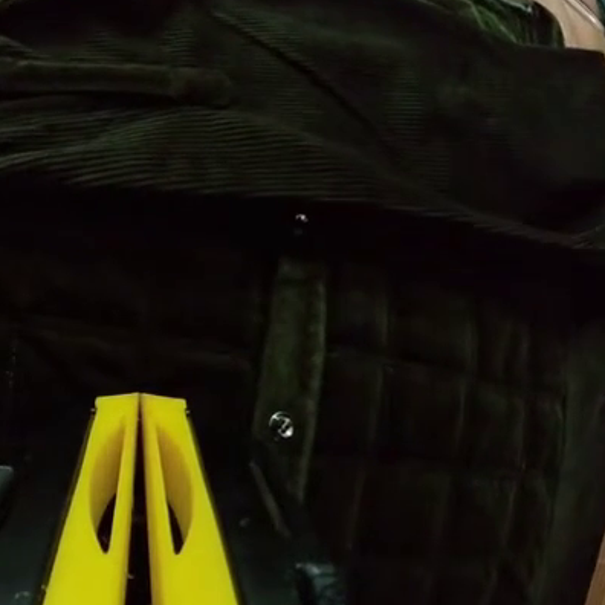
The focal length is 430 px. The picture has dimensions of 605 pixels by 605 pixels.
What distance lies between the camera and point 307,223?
0.707 feet

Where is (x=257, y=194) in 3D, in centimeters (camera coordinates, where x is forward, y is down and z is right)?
(18.8, -4.6, -1.7)

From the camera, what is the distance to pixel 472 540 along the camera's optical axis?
227mm

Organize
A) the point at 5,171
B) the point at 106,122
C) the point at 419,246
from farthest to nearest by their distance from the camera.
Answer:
1. the point at 419,246
2. the point at 106,122
3. the point at 5,171

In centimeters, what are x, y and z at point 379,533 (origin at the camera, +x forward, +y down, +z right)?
(20.0, 11.1, 4.6)

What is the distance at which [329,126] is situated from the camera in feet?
0.754

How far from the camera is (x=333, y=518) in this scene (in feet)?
0.623

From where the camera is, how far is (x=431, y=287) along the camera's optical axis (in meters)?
0.243

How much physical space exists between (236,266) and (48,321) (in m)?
0.087

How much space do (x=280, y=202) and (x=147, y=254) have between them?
6.5cm

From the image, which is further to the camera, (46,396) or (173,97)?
(173,97)

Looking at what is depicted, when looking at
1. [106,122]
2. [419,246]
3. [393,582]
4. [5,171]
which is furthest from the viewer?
[419,246]

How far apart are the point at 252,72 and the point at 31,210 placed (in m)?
0.135

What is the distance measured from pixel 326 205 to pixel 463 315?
0.100 m

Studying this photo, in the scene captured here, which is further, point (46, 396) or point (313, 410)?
point (313, 410)

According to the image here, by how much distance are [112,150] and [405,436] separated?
0.621 feet

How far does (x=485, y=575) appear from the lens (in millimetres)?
228

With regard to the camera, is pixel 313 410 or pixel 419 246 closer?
pixel 313 410

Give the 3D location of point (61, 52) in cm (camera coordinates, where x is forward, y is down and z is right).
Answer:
(17.5, -13.1, -10.2)

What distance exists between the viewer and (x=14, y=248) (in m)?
0.155

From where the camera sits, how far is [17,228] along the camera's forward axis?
15.7 cm

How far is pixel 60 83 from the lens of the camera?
166 millimetres

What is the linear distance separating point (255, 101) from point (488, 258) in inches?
6.33
